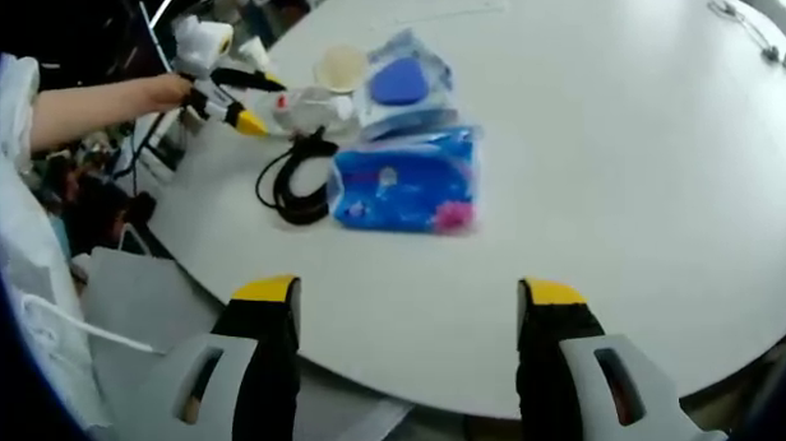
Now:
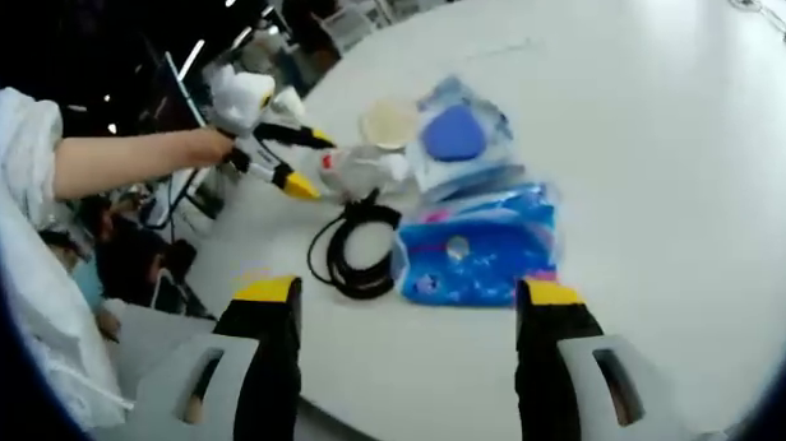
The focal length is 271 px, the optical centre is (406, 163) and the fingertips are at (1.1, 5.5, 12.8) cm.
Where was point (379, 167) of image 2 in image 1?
[327, 106]
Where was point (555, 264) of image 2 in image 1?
[471, 196]
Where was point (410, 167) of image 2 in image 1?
[354, 109]
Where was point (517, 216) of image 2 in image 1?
[440, 150]
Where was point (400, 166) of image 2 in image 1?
[345, 106]
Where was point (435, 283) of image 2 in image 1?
[365, 209]
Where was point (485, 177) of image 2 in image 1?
[420, 120]
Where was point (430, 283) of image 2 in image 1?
[361, 209]
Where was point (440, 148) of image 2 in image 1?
[384, 93]
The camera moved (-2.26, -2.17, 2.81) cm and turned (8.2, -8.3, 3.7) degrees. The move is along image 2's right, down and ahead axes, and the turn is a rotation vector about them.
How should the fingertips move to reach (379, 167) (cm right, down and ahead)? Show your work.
In image 1: (327, 106)
Lens distortion: too large to triangulate
Depth ≈ 30.6 cm
Right of the camera = (x - centre x) * depth / focal length = (379 - 406) * 30.6 / 271 = -3.0 cm
Down from the camera = (y - centre y) * depth / focal length = (167 - 163) * 30.6 / 271 = 0.5 cm
Offset = (right, down, depth) - fingertips = (-3.0, 0.5, 30.6) - (1.1, 5.5, 12.8) = (-4.1, -5.0, 17.8) cm
Is that point where the fingertips would close? no
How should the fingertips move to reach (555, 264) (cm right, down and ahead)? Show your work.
In image 1: (471, 196)
Lens distortion: too large to triangulate
Depth ≈ 16.1 cm
Right of the camera ≈ 10.5 cm
Down from the camera ≈ 7.2 cm
Offset = (right, down, depth) - fingertips = (10.5, 7.2, 16.1) - (1.1, 5.5, 12.8) = (9.4, 1.7, 3.3) cm
Is that point where the fingertips would close? no
